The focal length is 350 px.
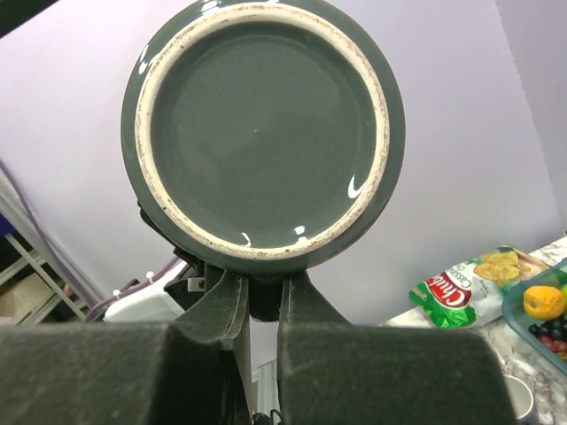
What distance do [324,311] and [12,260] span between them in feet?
9.977

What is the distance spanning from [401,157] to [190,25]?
70 mm

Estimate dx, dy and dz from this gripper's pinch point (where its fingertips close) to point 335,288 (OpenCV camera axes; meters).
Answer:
(0.127, 0.160, 0.699)

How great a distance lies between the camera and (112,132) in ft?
2.291

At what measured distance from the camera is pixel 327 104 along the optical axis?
10.0 centimetres

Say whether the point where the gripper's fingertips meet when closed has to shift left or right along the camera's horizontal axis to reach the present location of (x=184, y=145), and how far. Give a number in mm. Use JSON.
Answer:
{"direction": "left", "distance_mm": 24}

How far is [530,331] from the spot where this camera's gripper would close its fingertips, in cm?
65.9

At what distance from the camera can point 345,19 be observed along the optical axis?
0.096 m

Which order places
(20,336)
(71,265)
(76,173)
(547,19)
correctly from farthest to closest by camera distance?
(71,265) → (76,173) → (547,19) → (20,336)

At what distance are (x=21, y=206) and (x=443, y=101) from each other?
3.022ft

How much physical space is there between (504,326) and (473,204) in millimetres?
268

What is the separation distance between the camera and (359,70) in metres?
0.095

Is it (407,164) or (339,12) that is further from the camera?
(407,164)

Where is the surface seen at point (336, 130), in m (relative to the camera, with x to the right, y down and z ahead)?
(0.015, -0.024, 0.101)

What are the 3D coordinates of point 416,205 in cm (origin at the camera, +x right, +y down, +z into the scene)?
(29.6, -1.9, 78.3)

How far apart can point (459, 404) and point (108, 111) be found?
0.783 m

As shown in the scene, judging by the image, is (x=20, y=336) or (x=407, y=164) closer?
(x=20, y=336)

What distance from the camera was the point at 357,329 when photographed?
0.110ft

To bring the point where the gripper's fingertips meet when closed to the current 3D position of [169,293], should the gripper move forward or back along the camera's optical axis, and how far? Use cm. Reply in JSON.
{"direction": "forward", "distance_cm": 22.8}

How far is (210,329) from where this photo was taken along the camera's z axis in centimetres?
7.1

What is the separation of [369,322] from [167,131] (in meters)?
0.877

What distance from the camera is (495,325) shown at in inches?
27.09

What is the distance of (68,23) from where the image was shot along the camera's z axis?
0.630 metres

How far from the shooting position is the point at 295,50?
0.321ft

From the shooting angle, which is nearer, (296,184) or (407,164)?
(296,184)

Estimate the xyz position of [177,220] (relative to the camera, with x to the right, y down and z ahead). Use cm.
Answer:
(-3.1, 0.2, 9.9)

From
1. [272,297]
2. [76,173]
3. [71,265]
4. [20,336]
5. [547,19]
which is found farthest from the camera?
[71,265]
